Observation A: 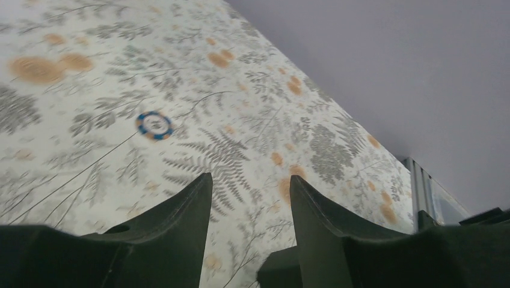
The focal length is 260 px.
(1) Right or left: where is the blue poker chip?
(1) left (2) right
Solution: 1
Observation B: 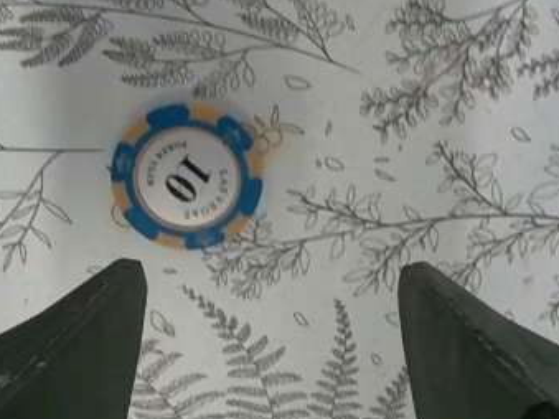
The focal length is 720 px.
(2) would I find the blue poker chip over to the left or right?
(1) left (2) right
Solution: 1
